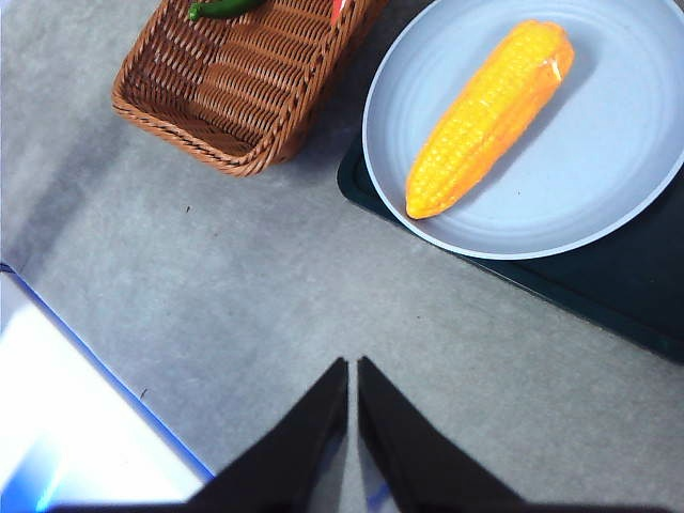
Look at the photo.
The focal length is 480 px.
**Question:** Depth to the light-blue plate, please. Report lengths in centimeters. Round it.
**Answer:** 29 cm.

**Question:** So how far away from us is the flat black tray in this picture (centimeters)? Round it.
**Answer:** 27 cm.

**Question:** How broad is the orange-yellow corn (centimeters)? Round it.
**Answer:** 4 cm.

**Question:** How far is it from the flat black tray at (x=641, y=290) over to the light-blue plate at (x=599, y=172) (centimeters)? Round it.
**Answer:** 7 cm.

**Question:** Please identify which of the orange-yellow corn and the brown wicker basket is nearest the camera.
**Answer:** The orange-yellow corn.

